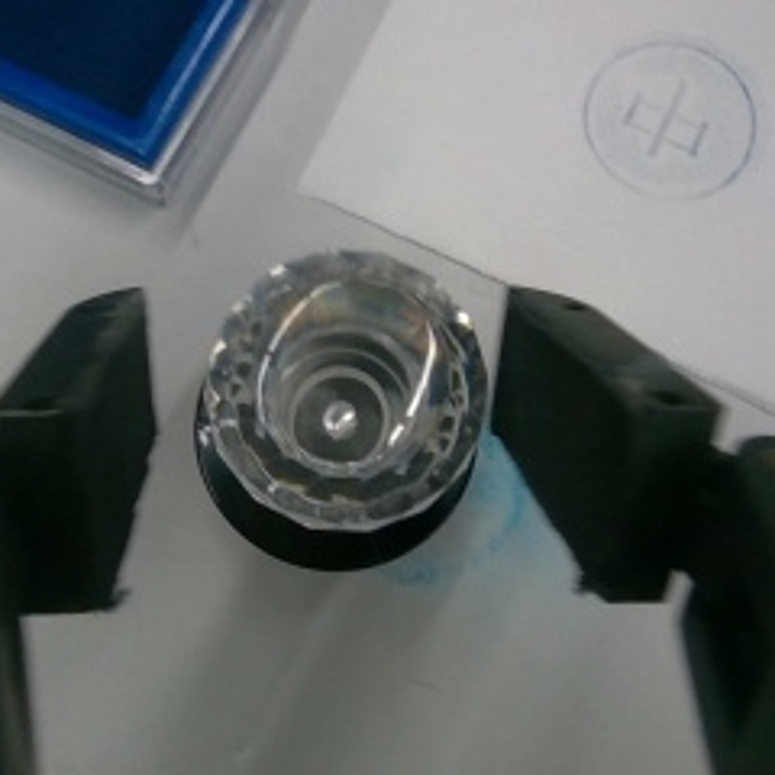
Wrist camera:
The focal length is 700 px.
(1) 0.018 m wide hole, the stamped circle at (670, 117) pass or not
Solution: no
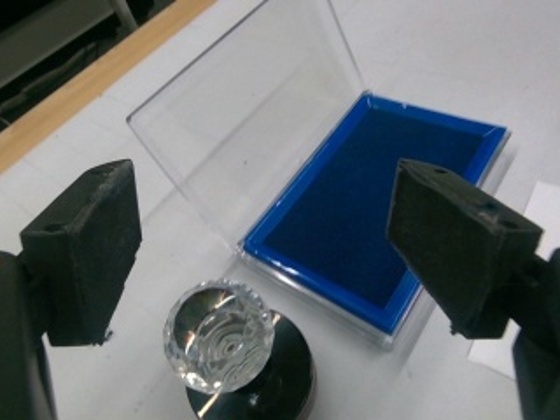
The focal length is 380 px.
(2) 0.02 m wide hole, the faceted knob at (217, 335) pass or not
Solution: no
